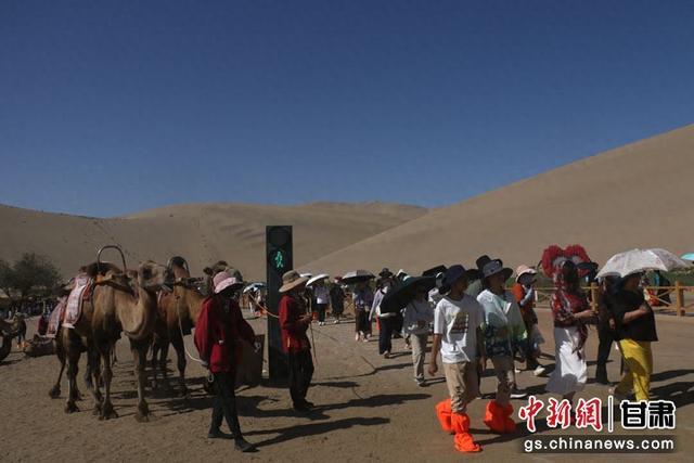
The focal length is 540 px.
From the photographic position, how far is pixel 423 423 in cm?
719

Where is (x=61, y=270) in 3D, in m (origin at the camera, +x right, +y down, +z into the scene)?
(-41.07, 5.61, 78.12)

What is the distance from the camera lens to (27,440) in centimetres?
722

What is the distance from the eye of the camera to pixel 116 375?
12336 mm

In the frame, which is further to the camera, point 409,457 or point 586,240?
point 586,240

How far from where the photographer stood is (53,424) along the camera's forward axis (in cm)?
796

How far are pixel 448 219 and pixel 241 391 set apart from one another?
66111 millimetres

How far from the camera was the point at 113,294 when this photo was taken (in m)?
8.39

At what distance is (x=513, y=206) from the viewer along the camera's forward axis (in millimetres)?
69188

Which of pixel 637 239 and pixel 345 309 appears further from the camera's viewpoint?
pixel 637 239

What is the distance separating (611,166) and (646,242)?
2679cm

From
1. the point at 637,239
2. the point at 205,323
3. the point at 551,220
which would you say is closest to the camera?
the point at 205,323

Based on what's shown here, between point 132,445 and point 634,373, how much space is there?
634 cm

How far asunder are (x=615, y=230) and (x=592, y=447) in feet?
165

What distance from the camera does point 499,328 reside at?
6.72m

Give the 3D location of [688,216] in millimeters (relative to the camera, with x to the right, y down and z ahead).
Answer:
(30297, -1349, 48281)

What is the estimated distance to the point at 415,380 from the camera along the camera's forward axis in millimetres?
9836

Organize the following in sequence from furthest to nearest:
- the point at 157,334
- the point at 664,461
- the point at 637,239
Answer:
the point at 637,239 → the point at 157,334 → the point at 664,461

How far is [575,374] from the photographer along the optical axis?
6387mm

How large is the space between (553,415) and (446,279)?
2231mm

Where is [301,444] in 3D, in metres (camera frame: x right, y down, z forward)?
(-0.55, 2.58, 6.60)

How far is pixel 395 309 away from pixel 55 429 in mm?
5664

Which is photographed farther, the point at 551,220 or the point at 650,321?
the point at 551,220
